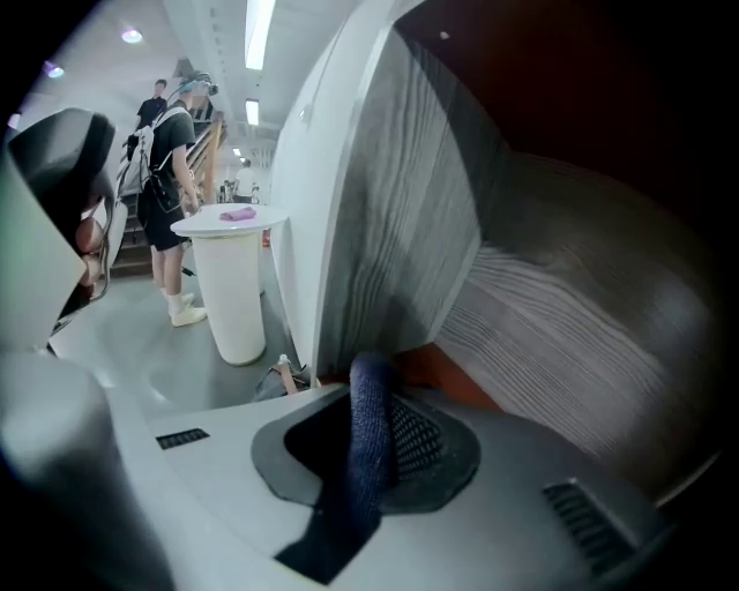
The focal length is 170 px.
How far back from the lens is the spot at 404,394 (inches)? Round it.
4
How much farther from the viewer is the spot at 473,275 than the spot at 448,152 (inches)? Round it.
3
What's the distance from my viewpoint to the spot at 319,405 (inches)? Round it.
3
